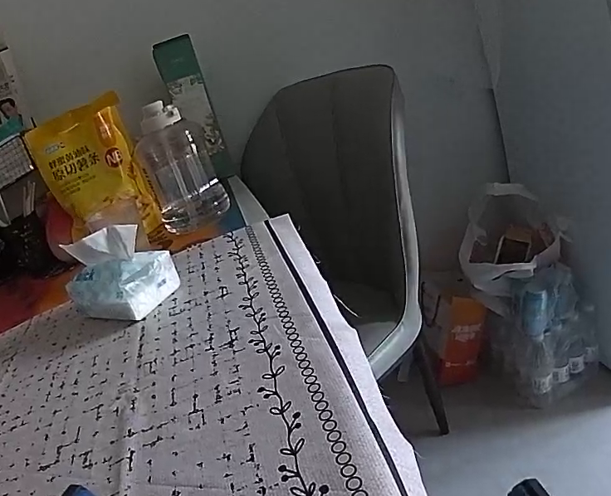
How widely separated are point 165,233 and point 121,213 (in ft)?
0.44

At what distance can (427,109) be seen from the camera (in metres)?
1.30

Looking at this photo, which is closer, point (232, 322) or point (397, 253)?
point (232, 322)

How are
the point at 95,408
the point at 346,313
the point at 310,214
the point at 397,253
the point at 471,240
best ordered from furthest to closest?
the point at 471,240
the point at 310,214
the point at 346,313
the point at 397,253
the point at 95,408

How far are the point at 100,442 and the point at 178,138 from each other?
1.833ft

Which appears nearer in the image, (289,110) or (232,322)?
(232,322)

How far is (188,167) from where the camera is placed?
2.747 ft

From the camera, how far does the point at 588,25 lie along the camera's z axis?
2.836 feet

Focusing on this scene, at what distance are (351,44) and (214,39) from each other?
0.33 metres

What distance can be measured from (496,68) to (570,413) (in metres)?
0.91

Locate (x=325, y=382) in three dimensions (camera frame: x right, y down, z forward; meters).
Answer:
(0.016, 0.104, 0.385)

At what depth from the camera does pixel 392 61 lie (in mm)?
1241

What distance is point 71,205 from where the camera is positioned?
883mm

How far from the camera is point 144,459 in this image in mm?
359

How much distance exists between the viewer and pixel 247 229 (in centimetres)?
77.4

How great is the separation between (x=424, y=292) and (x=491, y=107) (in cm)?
56.3

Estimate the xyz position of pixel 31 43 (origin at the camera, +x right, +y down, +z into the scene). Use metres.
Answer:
(-0.639, -0.519, 1.029)

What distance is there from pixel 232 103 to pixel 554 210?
85.7 centimetres

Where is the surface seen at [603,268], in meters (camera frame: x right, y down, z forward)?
(0.732, 0.022, 1.104)

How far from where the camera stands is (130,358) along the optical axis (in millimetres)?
517

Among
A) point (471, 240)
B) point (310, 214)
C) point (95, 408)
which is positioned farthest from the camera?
point (471, 240)

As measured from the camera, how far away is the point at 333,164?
3.617 ft

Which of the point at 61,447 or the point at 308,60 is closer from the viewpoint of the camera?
the point at 61,447
